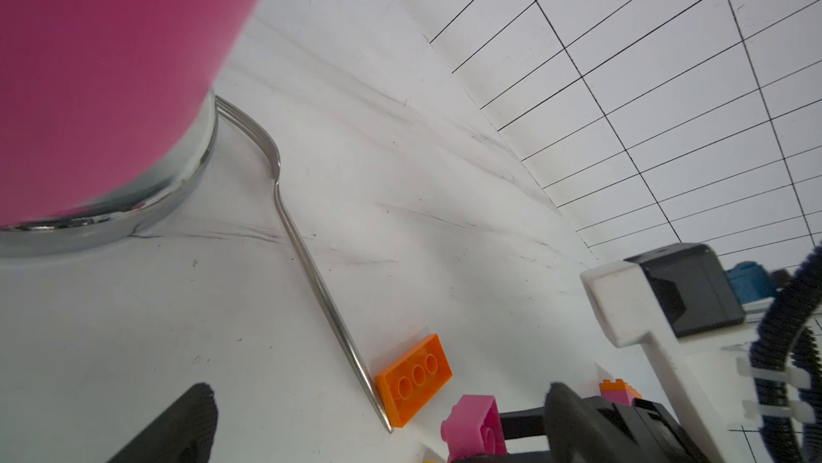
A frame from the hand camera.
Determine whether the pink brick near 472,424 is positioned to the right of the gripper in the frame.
yes
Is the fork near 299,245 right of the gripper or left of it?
left
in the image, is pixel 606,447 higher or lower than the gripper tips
lower
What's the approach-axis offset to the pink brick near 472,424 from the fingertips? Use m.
0.037 m
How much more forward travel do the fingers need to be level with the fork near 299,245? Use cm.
11.3 cm
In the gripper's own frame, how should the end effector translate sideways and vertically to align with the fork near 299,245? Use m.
0.049 m left and 0.021 m down
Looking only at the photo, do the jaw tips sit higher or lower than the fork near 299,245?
lower
